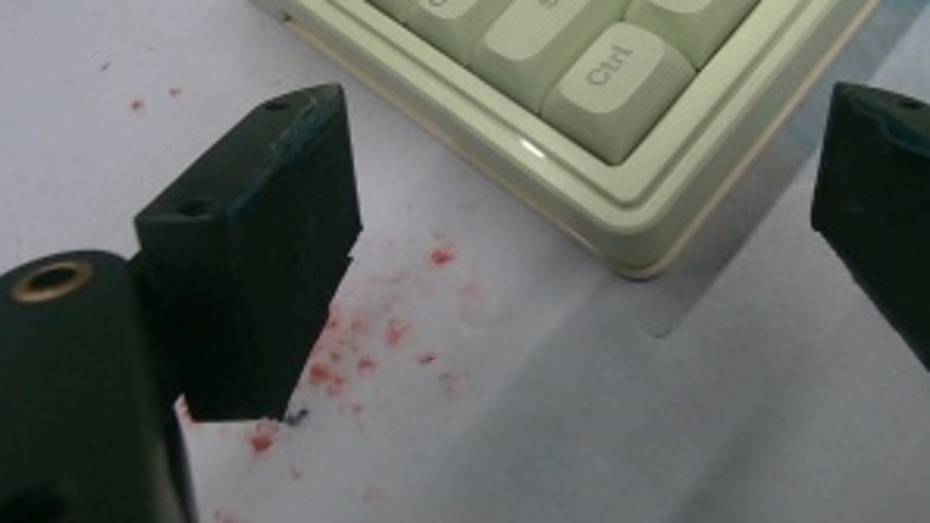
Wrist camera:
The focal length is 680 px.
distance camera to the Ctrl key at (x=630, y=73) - 11.4 cm
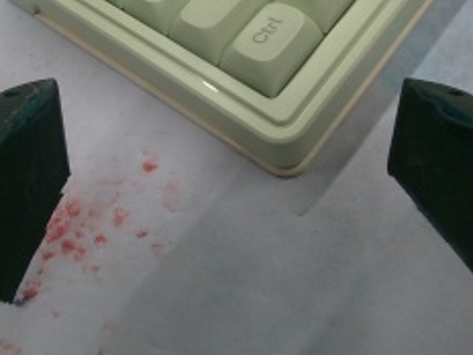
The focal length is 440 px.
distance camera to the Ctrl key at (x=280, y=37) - 11.0 cm
